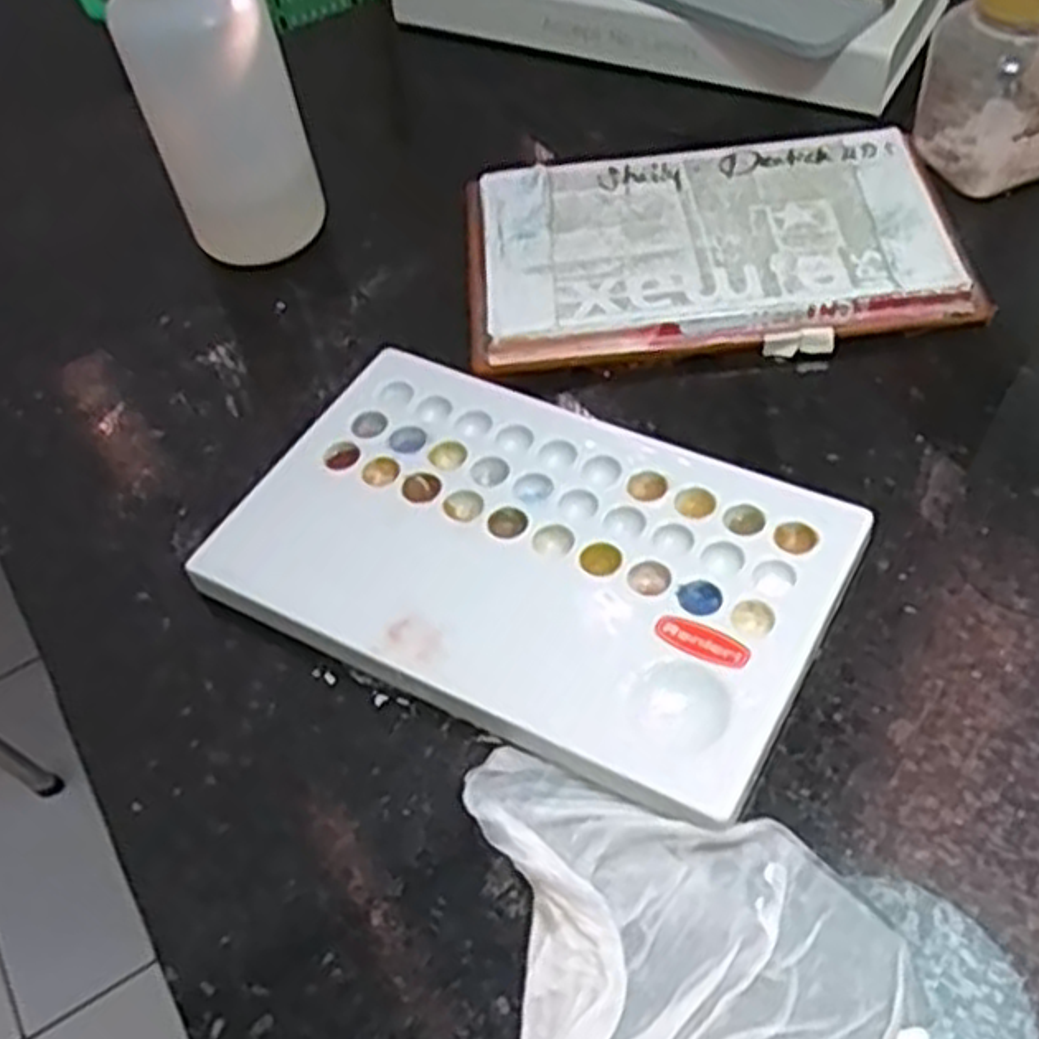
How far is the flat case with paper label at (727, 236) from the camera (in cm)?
34.6
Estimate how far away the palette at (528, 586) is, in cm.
28.0
